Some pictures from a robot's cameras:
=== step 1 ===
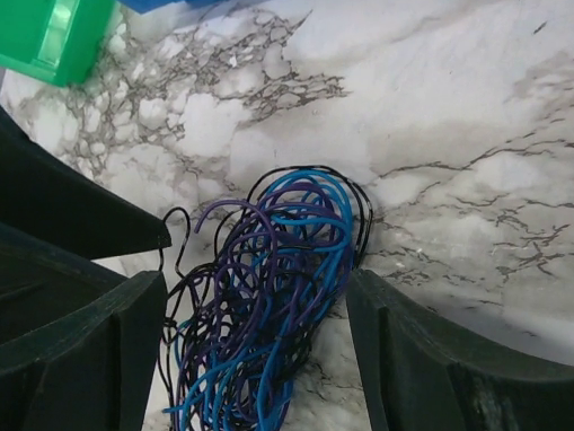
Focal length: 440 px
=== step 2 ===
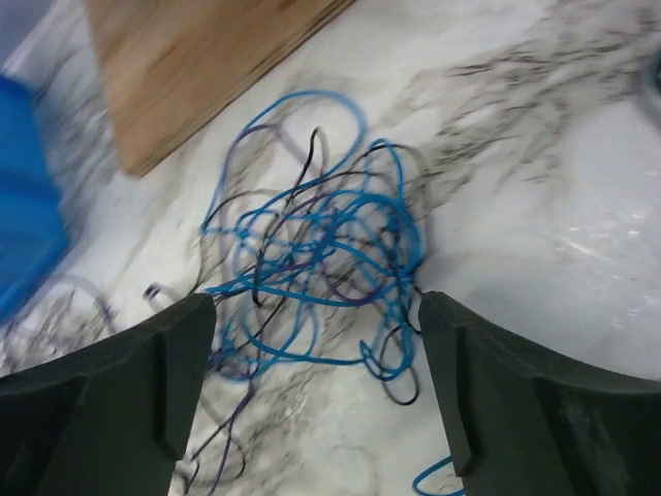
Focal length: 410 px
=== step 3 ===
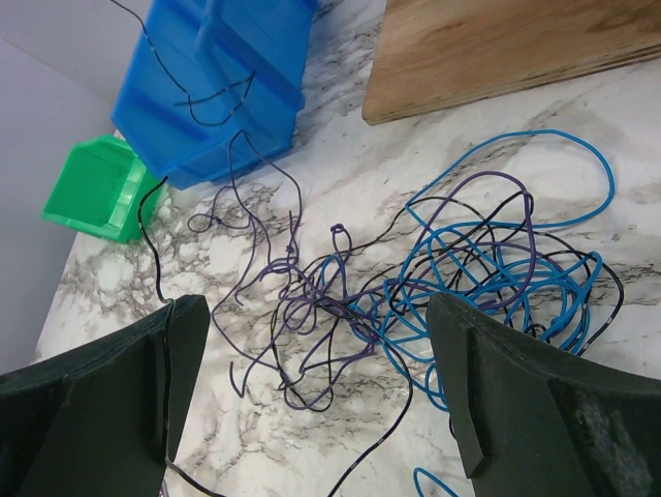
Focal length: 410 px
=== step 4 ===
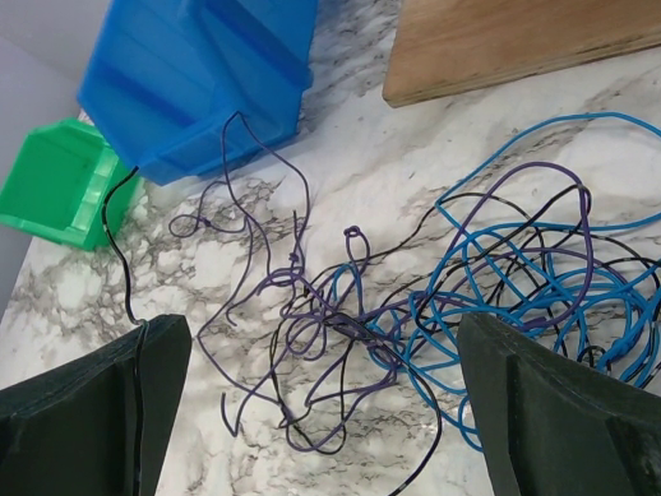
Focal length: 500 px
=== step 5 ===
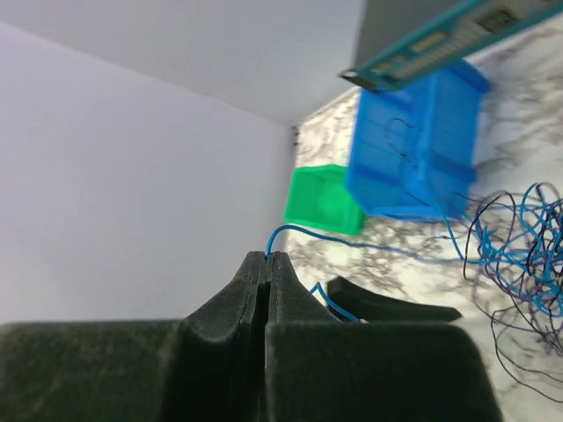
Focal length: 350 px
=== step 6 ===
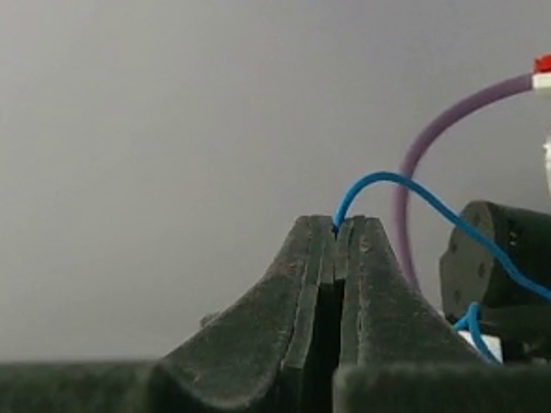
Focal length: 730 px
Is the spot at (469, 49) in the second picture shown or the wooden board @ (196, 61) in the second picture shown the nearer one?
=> Going with the spot at (469, 49) in the second picture shown.
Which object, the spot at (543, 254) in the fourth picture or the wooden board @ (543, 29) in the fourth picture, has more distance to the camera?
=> Probably the wooden board @ (543, 29) in the fourth picture.
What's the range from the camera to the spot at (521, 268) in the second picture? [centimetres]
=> 16.3 centimeters from the camera.
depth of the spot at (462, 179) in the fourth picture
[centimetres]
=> Maybe 27.0 centimeters.
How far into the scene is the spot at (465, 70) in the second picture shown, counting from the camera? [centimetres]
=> About 18.7 centimeters from the camera.
